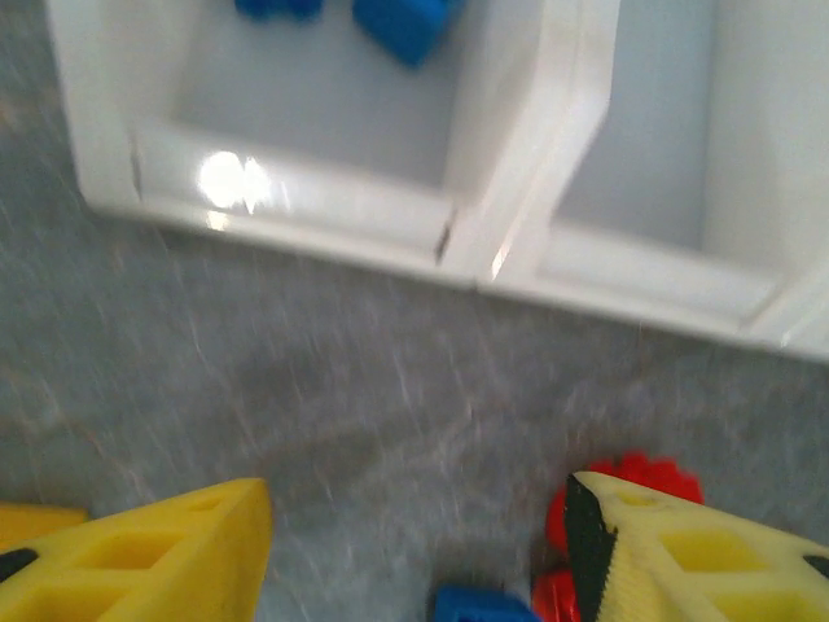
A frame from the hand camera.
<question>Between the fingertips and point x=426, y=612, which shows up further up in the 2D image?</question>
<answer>the fingertips</answer>
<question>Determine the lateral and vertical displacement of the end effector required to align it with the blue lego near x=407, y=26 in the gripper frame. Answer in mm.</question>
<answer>left by 4 mm, then up by 85 mm</answer>
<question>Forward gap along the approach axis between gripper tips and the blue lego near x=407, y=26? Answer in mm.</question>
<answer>about 138 mm</answer>
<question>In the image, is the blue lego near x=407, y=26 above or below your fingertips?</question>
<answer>above</answer>
